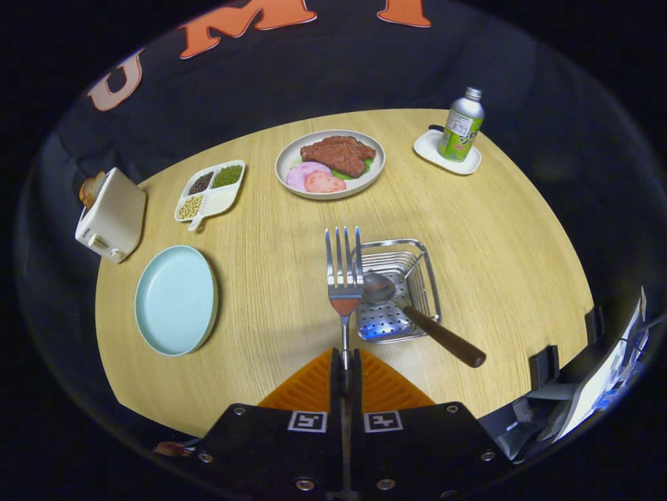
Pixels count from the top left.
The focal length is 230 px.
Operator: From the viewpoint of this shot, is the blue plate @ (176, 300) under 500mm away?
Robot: Yes.
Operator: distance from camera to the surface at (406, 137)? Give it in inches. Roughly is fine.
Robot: 18in.
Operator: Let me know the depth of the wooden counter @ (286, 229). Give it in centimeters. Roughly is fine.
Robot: 36cm.
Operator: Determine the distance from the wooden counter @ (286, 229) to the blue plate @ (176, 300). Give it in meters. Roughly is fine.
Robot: 0.24m.
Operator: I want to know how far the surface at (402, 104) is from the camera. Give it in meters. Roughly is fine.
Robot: 0.55m.
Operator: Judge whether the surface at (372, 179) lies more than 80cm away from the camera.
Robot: No.
